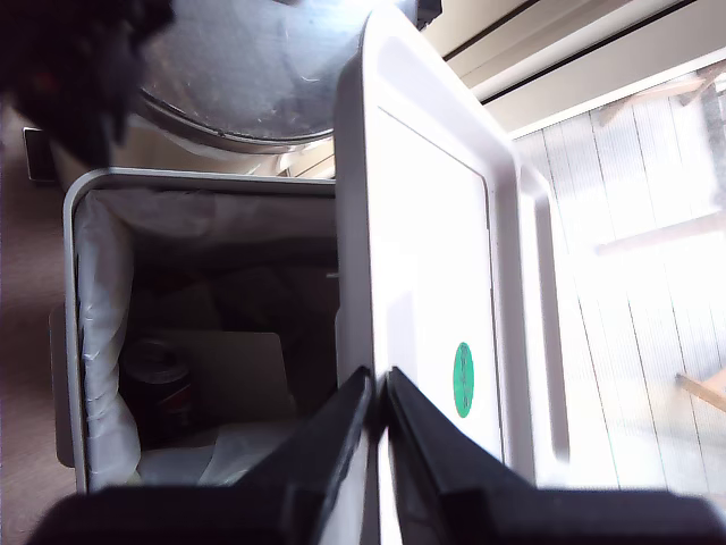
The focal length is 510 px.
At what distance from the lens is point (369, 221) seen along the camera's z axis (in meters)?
0.12

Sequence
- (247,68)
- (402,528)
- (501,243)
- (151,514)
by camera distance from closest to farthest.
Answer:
1. (151,514)
2. (402,528)
3. (501,243)
4. (247,68)

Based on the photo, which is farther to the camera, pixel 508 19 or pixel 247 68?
pixel 508 19

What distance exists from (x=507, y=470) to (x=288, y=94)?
0.35 metres

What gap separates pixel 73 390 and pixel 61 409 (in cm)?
4.1

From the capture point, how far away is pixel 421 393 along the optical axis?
0.11 meters

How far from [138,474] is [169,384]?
0.542 feet

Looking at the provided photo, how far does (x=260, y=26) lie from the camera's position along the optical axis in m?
0.36

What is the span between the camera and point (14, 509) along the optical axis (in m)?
0.82

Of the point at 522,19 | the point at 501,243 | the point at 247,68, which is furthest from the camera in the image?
the point at 522,19

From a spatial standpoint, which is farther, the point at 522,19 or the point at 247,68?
the point at 522,19

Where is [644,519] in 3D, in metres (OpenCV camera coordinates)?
(0.028, 0.025, 0.053)

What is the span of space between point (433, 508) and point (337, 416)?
30 mm

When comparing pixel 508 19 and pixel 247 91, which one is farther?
pixel 508 19

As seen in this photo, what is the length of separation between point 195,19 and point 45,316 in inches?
28.35

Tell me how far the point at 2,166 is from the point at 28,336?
0.921 feet

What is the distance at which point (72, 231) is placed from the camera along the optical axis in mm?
294

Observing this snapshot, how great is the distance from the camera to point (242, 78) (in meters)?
0.36

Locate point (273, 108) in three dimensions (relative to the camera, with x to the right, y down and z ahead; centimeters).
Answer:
(-7.0, -12.0, 37.6)

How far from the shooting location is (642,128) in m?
0.56

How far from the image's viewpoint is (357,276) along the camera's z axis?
0.413 feet

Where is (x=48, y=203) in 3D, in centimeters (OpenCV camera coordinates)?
(-54.1, -11.6, 87.3)

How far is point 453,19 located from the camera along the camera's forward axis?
0.59 metres
